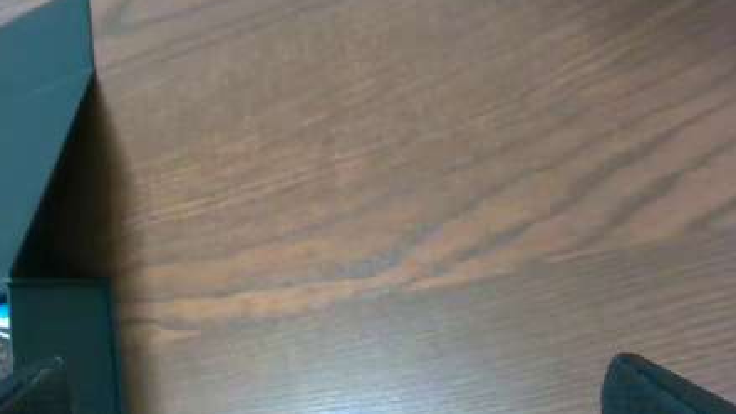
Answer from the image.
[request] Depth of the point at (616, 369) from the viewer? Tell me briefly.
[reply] It's roughly 9.3 cm from the lens.
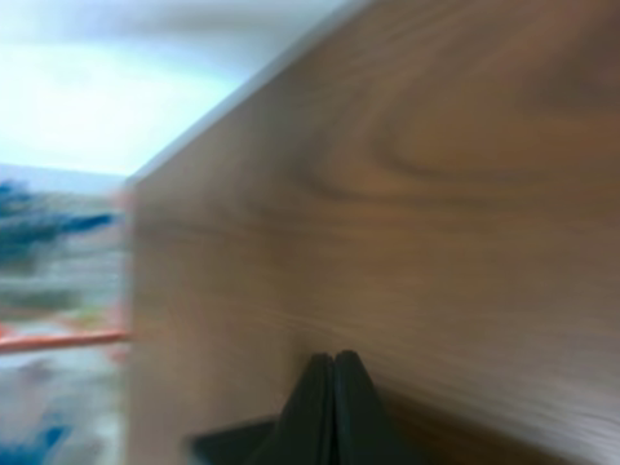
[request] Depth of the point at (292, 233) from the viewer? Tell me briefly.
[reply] It's roughly 33.3 cm from the lens.
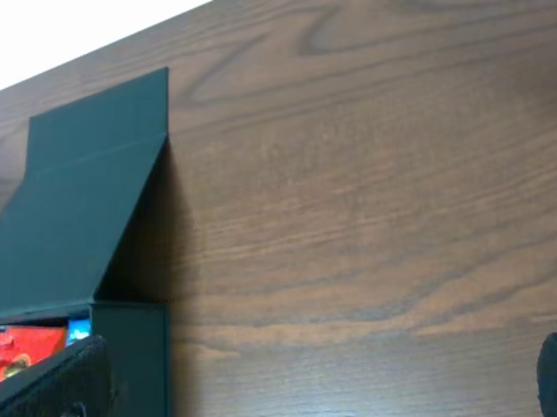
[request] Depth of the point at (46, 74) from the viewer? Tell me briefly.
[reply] It's roughly 55.2 cm from the lens.
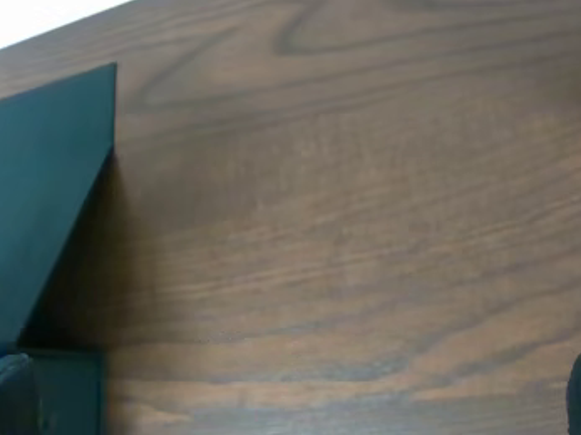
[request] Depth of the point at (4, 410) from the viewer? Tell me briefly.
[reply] It's roughly 8.9 cm from the lens.
